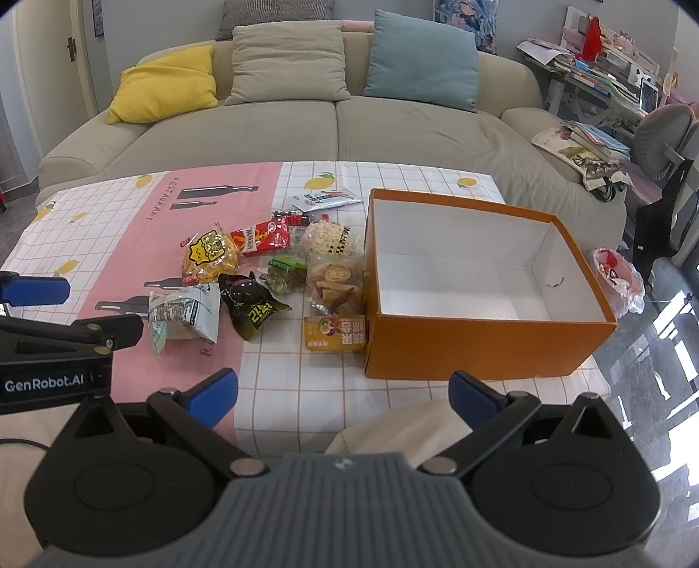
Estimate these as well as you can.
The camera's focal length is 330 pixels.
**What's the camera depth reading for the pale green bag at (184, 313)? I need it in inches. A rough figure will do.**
13

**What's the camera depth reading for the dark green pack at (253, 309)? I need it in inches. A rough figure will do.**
15

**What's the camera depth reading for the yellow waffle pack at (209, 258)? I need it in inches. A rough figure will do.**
17

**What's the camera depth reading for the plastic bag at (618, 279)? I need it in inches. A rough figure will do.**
31

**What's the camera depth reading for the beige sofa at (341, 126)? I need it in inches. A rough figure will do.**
35

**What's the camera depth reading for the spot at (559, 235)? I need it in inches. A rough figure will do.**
16

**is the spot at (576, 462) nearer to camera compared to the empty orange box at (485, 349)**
yes

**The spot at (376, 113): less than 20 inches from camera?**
no

